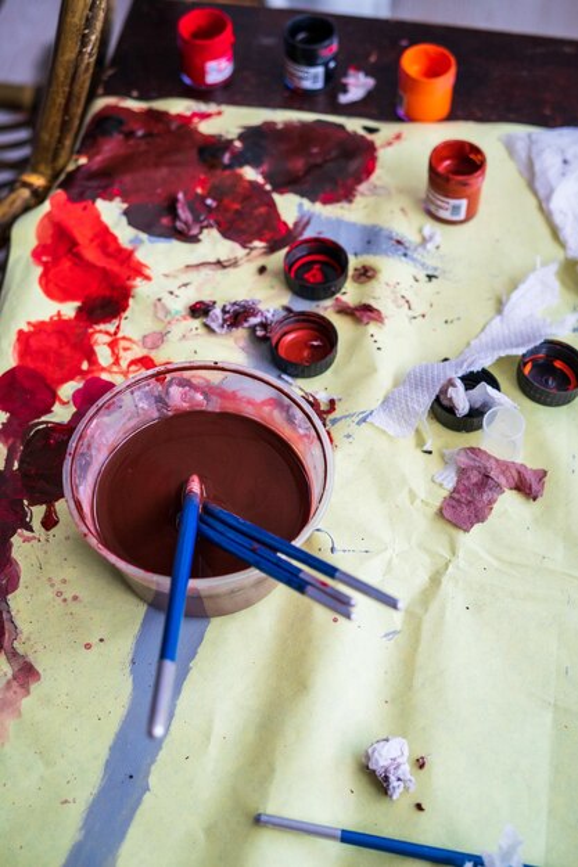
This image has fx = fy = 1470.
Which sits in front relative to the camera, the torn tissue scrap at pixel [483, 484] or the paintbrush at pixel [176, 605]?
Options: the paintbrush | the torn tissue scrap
the paintbrush

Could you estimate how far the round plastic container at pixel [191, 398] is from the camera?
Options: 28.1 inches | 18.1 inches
28.1 inches

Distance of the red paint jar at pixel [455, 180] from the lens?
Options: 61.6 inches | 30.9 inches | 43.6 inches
30.9 inches

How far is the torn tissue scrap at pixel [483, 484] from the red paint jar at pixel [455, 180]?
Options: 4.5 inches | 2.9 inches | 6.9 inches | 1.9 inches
6.9 inches

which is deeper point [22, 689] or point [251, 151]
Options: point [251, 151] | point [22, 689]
point [251, 151]

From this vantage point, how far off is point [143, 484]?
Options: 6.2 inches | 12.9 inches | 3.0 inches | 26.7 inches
26.7 inches

